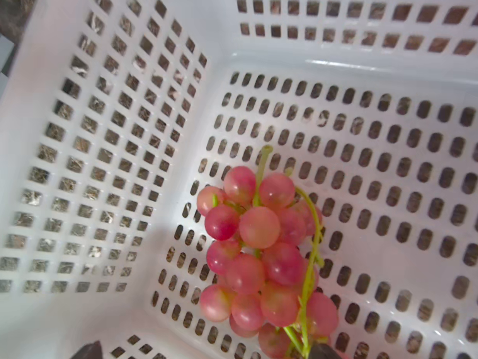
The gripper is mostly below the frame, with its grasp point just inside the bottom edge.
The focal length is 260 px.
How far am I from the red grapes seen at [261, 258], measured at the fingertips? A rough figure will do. 5 centimetres
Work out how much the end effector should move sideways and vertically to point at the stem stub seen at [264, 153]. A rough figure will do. 4 centimetres to the right, 4 centimetres up
